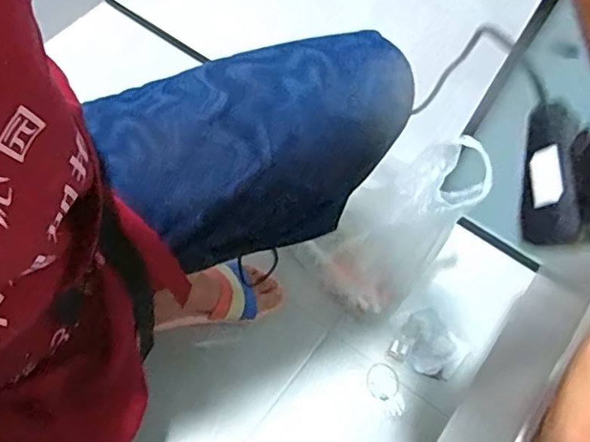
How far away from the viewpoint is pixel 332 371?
0.888 metres

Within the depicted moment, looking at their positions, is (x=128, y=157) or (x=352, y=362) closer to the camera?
(x=128, y=157)

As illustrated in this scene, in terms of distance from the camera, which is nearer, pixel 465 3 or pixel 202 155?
pixel 202 155

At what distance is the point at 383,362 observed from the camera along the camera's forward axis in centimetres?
89.2

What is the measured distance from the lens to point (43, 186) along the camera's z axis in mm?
293

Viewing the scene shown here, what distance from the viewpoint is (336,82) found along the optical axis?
1.766 feet

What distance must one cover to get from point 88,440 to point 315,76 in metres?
0.394

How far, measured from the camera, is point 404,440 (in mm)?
839

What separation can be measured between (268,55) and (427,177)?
33.4 centimetres

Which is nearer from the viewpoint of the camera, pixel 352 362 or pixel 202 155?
pixel 202 155

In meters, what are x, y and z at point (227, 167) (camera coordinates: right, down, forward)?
(-0.066, -0.052, 0.549)

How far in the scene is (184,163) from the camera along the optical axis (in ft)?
1.784

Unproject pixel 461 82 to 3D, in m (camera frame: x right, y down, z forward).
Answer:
(0.205, -0.173, 0.745)

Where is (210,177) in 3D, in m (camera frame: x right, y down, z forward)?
(-0.083, -0.042, 0.550)

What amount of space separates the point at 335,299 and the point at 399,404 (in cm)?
18.6

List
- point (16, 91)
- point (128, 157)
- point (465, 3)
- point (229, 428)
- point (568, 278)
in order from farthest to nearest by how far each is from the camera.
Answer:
point (465, 3) > point (568, 278) > point (229, 428) > point (128, 157) > point (16, 91)

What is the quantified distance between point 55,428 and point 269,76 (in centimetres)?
37.0

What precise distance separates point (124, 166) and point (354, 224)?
41.1 centimetres

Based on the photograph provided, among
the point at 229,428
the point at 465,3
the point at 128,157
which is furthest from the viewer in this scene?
the point at 465,3

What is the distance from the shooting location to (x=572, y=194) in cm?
28.0

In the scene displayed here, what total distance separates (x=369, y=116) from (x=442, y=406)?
19.52 inches

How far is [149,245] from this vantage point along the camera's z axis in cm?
55.5

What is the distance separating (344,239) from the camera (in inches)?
34.34
